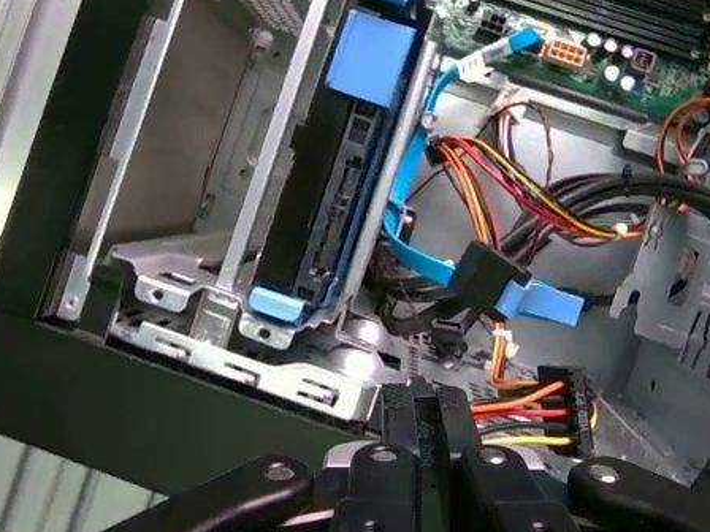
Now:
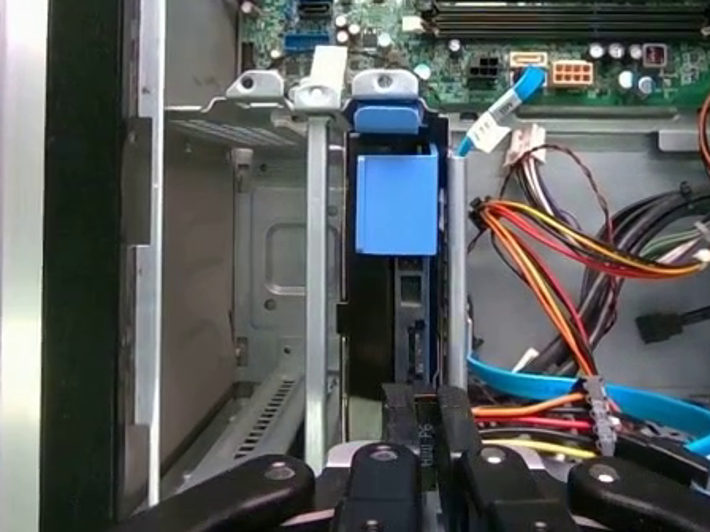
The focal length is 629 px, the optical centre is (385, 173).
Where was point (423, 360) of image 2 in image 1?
[350, 191]
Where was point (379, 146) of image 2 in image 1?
[372, 10]
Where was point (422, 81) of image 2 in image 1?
[436, 21]
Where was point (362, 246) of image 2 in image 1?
[331, 80]
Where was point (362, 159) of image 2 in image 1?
[353, 12]
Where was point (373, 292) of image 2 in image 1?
[328, 126]
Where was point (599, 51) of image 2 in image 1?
[596, 41]
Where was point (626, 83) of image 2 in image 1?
[611, 76]
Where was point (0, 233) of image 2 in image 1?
[34, 41]
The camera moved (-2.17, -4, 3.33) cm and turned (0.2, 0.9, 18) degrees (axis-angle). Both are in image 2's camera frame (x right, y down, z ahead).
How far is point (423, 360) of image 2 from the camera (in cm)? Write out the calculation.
Same point in image 1: (350, 191)
Lens distortion: small
With the camera's turn undone = (350, 191) rotated by (-0.2, -0.9, -18) degrees = (348, 205)
Parallax in y = 205 - 360 = -155 px
Pixels from centre = 205 - 173 = 32 px
Depth = (focal length * move down - pixels from centre * move ahead) / parallax = (629 * (-4) - 32 * 3.33) / (-155) = (-2516 - 106.56) / (-155) = -2622.56 / (-155) = 16.9 cm
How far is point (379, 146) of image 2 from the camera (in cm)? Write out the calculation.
Same point in image 1: (372, 10)
Lens distortion: small
With the camera's turn undone = (372, 10) rotated by (-0.2, -0.9, -18) degrees = (313, 26)
Parallax in y = 26 - 146 = -120 px
Pixels from centre = 26 - 173 = -147 px
Depth = (focal length * move down - pixels from centre * move ahead) / parallax = (629 * (-4) - (-147) * 3.33) / (-120) = (-2516 - (-489.51)) / (-120) = -2026.49 / (-120) = 16.9 cm
